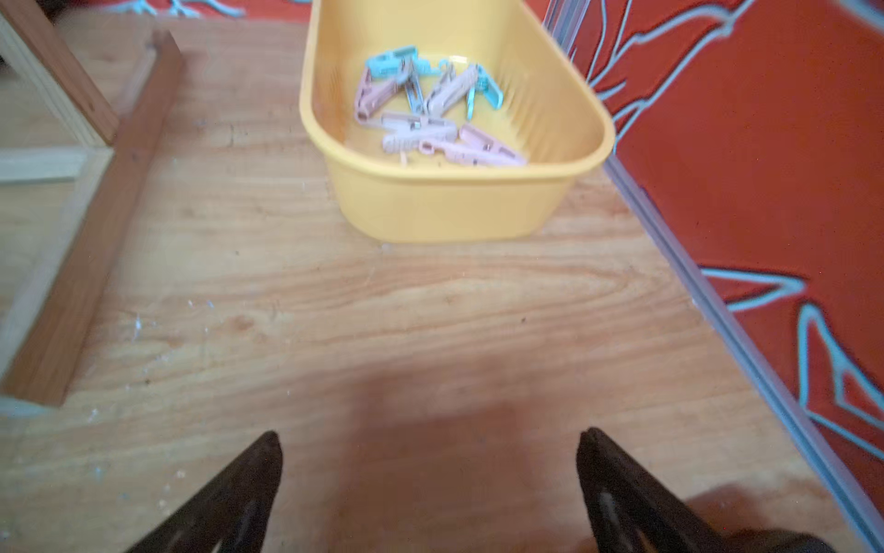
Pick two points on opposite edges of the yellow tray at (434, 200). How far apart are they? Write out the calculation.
Real size ≈ 16.0 cm
Edges: (302, 121), (611, 121)
Size in pixels = 611 - 302 = 309 px
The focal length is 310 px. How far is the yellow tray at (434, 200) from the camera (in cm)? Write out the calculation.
Distance from the camera = focal length · real size / size in pixels = 310 · 16.0 / 309 = 16.1 cm
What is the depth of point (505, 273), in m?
0.19
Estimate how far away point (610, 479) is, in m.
0.08
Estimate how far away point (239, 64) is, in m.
0.28
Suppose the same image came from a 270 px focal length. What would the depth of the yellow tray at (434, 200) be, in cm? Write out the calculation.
Distance from the camera = focal length · real size / size in pixels = 270 · 16.0 / 309 = 14.0 cm
